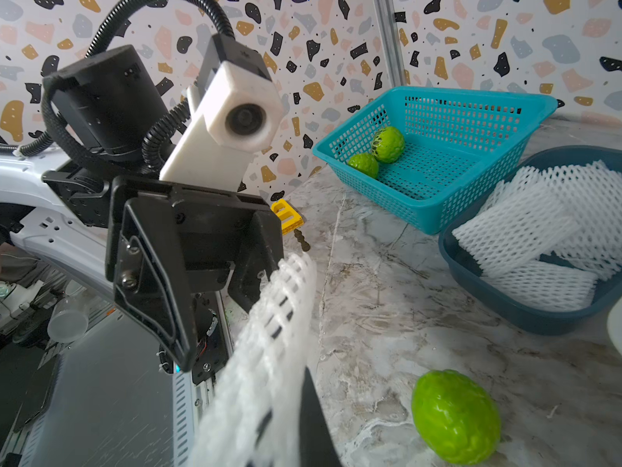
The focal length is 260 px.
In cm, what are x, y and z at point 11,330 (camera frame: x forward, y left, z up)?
(97.1, 120.7, -36.4)

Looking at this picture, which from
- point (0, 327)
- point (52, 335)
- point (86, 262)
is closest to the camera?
point (86, 262)

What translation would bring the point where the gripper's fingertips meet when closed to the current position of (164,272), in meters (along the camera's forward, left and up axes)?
(0.023, 0.063, 0.033)

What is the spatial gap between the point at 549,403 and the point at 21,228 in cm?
65.1

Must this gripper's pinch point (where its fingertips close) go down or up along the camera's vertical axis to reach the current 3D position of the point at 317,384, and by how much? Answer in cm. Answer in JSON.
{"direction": "down", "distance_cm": 14.9}

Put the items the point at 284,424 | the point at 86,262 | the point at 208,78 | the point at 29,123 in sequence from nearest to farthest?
the point at 284,424 < the point at 208,78 < the point at 86,262 < the point at 29,123

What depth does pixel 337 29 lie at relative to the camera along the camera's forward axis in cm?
68.2

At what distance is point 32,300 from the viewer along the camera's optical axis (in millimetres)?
985

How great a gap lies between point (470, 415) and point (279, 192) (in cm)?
68.0

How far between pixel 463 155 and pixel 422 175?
0.08 meters

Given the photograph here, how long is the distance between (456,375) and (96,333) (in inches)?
33.77

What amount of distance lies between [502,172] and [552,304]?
0.23 metres

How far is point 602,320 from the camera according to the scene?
301mm

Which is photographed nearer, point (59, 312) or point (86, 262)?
point (86, 262)

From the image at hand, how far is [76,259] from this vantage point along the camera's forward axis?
1.184ft

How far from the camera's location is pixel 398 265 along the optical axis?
446mm

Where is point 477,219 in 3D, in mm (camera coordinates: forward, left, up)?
(334, -202, 16)

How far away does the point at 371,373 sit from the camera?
13.99 inches

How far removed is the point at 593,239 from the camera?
11.93 inches

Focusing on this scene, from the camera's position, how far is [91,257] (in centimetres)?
36.8

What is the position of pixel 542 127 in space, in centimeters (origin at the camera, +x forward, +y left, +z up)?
(51.6, -42.9, 18.4)

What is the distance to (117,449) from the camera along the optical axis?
429mm

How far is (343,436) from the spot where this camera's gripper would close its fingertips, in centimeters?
29.1

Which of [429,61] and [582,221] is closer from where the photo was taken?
[582,221]

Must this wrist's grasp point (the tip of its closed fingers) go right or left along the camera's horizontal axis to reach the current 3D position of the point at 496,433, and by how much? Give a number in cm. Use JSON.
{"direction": "right", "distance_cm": 16.9}

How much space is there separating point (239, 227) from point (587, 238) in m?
0.38

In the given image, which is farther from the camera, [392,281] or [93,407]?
[93,407]
